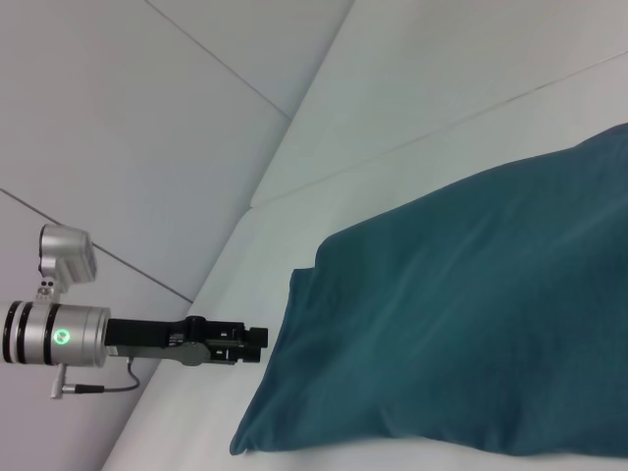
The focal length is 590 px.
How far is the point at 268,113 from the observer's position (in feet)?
3.594

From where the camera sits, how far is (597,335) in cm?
31.3

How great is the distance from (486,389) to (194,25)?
88.3 centimetres

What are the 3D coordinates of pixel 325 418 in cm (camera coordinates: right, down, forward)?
(0.4, 13.6, 45.0)

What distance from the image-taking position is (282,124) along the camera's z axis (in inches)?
43.54

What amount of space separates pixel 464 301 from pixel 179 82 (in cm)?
75.5

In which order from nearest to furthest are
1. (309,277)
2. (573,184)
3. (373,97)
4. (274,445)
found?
(573,184), (274,445), (309,277), (373,97)

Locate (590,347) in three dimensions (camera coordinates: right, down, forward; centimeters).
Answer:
(14.0, 5.7, 31.2)

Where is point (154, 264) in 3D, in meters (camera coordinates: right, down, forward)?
(-0.267, 0.042, 0.963)

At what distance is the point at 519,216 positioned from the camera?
0.423m

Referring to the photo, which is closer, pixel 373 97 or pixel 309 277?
pixel 309 277

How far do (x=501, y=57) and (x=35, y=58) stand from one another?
68.4 centimetres

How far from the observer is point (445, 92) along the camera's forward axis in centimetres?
66.0

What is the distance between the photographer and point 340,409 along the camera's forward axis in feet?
1.445

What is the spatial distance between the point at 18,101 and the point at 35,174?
0.359 ft

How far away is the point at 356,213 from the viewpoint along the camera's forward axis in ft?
2.188

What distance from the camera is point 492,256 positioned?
0.421 metres

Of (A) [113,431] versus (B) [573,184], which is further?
(A) [113,431]

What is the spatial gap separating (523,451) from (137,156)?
805 millimetres

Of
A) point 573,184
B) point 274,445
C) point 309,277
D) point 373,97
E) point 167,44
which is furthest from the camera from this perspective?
point 167,44

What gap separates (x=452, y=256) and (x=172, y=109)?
68.8 cm

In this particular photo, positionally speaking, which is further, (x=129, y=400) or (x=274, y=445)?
(x=129, y=400)

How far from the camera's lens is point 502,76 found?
1.905 ft
